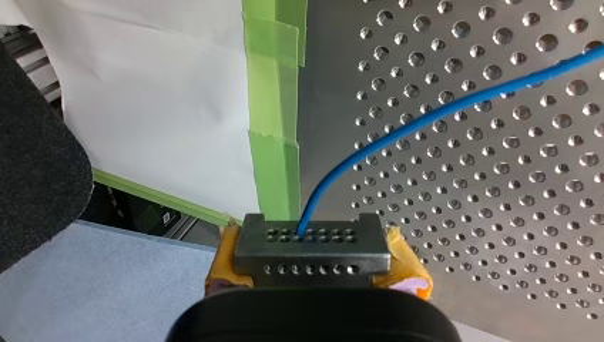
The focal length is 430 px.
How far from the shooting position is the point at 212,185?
0.415 m

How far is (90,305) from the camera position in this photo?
22.04 inches

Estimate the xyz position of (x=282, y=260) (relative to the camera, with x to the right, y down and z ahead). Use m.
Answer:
(-0.006, 0.021, 0.117)

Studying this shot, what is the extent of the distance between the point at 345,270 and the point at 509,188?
191 millimetres

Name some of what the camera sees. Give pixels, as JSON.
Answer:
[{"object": "blue cable", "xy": [429, 117]}]

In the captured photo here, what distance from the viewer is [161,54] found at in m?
0.335

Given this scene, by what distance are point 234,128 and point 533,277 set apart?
24.9 centimetres

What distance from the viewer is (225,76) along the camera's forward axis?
312 mm

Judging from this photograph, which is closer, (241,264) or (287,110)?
(241,264)

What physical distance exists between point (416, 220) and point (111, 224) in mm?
752

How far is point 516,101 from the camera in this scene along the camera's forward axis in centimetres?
23.1

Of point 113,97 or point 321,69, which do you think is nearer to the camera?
point 321,69

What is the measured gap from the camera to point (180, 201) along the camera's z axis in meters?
0.474

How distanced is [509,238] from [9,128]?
0.474m

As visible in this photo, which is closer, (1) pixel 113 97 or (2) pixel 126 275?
(1) pixel 113 97

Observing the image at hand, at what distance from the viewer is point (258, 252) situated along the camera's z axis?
11.7 centimetres

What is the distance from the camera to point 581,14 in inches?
7.57

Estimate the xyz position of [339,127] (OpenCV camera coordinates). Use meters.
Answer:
(0.025, -0.038, 0.295)
